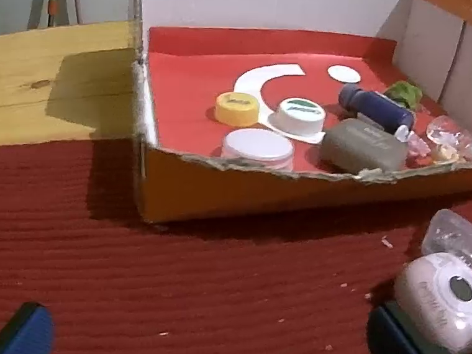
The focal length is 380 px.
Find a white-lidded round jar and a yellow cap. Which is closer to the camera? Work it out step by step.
White-lidded round jar: at (257, 148), depth ≈ 19.7 cm
Yellow cap: at (238, 108), depth ≈ 23.6 cm
Comparison: 19.7 < 23.6
Answer: white-lidded round jar
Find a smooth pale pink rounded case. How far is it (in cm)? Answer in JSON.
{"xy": [448, 303], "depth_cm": 12.7}
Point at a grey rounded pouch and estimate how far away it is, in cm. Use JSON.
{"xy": [361, 146], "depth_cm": 19.9}
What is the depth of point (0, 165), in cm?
20.7
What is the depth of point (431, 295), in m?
0.131
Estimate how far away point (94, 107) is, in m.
0.267
